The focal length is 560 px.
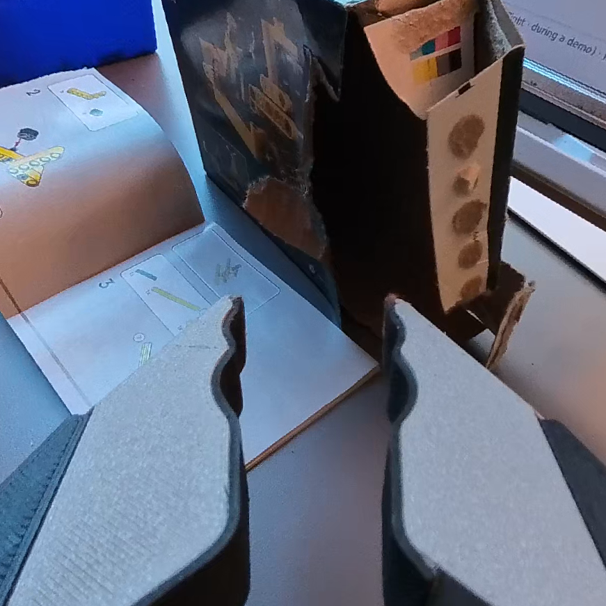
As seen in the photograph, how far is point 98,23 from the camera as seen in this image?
0.387m

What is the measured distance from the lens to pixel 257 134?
0.758 feet

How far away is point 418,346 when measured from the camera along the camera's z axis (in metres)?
0.112

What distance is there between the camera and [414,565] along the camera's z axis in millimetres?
67

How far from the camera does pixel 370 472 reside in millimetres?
187

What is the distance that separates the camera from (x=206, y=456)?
8.4 centimetres
